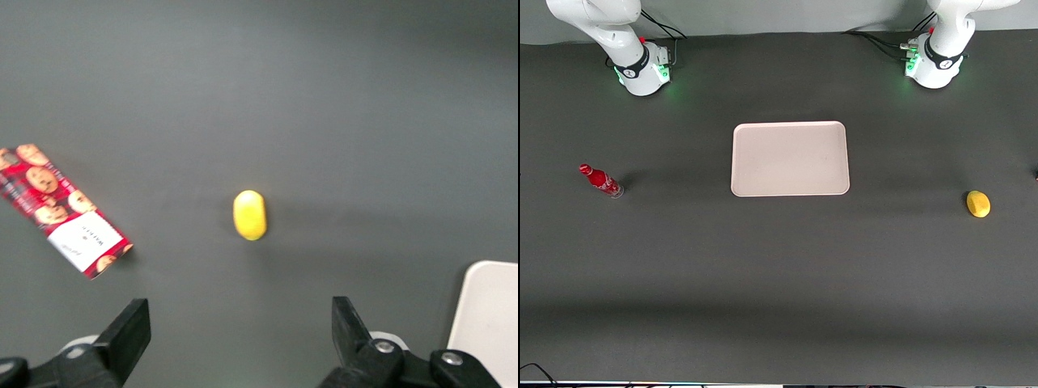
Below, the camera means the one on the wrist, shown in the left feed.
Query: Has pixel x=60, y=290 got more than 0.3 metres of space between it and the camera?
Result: yes
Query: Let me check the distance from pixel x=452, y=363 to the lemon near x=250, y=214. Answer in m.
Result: about 0.425 metres
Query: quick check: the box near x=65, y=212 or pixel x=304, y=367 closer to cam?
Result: the box near x=65, y=212
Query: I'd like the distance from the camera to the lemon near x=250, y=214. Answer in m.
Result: about 0.510 metres
